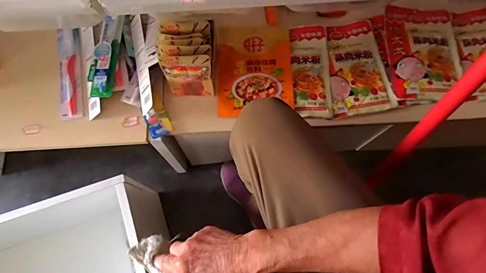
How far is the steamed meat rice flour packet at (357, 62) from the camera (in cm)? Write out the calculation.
Endpoints: (352, 22), (367, 113)
Real size ~ 18.5 cm
Size in the image = sqrt((367 - 352)**2 + (113 - 22)**2) = 92 px
Focal length ~ 300 px
Distance = focal length * real size / size in the image = 300 * 18.5 / 92 = 60.3 cm
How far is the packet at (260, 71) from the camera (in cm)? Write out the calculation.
Endpoints: (234, 26), (234, 117)
Real size ~ 18.1 cm
Size in the image = 117 - 26 = 91 px
Distance = focal length * real size / size in the image = 300 * 18.1 / 91 = 59.7 cm
